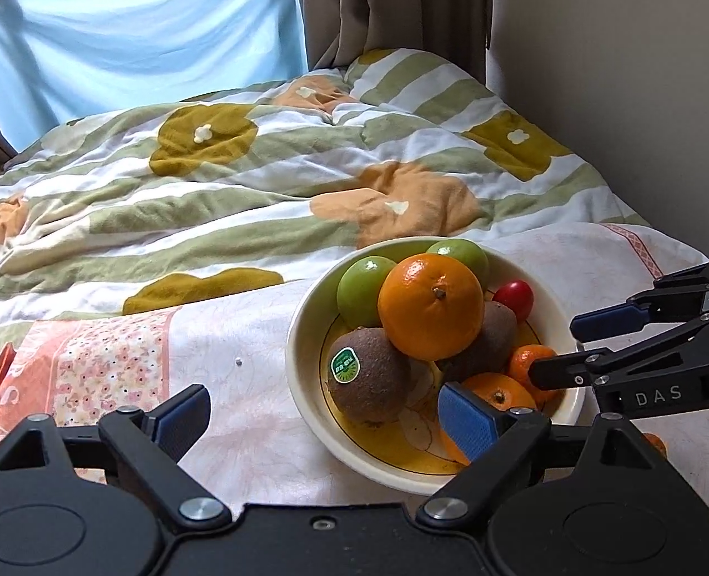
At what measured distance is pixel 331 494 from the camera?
0.227 metres

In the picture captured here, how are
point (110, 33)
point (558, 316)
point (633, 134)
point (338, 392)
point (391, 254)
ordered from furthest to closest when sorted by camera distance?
point (110, 33) → point (633, 134) → point (391, 254) → point (558, 316) → point (338, 392)

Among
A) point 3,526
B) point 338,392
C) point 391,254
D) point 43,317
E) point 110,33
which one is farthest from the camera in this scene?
point 110,33

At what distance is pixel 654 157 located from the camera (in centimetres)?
74.7

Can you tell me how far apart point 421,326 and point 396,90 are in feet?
3.111

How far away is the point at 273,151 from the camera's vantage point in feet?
2.513

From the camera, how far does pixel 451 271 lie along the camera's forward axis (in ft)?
0.737

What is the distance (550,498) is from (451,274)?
169mm

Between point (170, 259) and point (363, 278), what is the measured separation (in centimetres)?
47.9

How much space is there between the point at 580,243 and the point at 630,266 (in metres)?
0.059

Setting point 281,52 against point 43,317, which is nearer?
point 43,317

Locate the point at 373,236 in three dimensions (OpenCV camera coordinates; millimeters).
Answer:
(30, -81, 643)

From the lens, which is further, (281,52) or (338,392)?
(281,52)

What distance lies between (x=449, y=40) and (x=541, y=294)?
1.256 meters

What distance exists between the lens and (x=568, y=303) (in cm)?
32.3

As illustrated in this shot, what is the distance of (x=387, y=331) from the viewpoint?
234 millimetres

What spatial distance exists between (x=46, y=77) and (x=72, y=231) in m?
0.882

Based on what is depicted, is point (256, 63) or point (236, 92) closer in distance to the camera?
point (236, 92)

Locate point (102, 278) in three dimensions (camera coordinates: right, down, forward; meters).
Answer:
(-0.437, -0.018, 0.626)

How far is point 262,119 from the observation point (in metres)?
0.818

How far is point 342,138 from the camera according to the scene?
2.586 ft

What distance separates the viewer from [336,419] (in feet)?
0.824

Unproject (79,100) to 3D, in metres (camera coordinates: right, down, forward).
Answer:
(-0.946, -0.671, 1.104)
